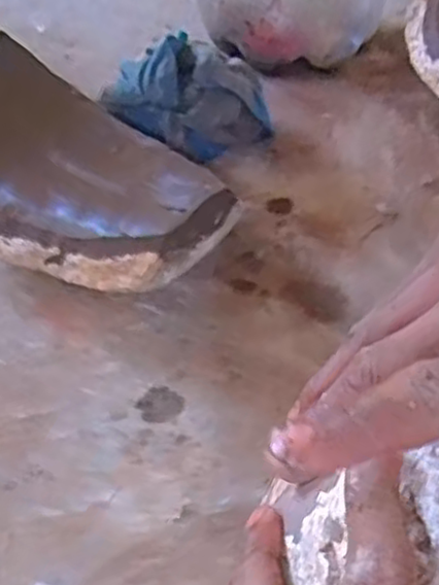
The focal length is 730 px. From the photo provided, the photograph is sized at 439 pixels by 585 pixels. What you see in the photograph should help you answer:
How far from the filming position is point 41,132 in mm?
725

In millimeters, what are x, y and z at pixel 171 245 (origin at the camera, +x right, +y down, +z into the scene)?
(-39, -39, 611)

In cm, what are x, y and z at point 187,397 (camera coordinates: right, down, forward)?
(-2.6, 8.8, 61.9)

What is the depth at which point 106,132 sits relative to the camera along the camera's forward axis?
73.8 centimetres

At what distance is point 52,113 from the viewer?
740mm

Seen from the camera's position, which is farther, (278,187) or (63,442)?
(278,187)

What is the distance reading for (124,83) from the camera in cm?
76.2

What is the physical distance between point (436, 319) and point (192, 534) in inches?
14.49

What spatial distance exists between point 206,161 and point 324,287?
0.218 m

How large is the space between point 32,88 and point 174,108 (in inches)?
5.56

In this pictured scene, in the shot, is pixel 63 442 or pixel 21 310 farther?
pixel 21 310

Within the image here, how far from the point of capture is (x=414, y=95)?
885 mm

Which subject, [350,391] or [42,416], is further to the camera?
[42,416]

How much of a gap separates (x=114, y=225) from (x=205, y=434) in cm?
19.2

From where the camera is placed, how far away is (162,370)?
2.097 feet

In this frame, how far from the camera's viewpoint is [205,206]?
2.067 feet

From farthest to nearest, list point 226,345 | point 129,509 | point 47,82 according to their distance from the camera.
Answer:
1. point 47,82
2. point 226,345
3. point 129,509

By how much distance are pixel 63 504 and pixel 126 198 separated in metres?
0.263

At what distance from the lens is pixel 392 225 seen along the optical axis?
739 mm

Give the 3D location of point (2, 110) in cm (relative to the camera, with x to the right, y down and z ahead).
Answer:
(-20.4, -17.3, 71.8)

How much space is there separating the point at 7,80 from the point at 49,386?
0.316m

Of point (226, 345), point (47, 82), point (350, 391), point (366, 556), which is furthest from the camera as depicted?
point (47, 82)

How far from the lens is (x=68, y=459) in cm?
58.5
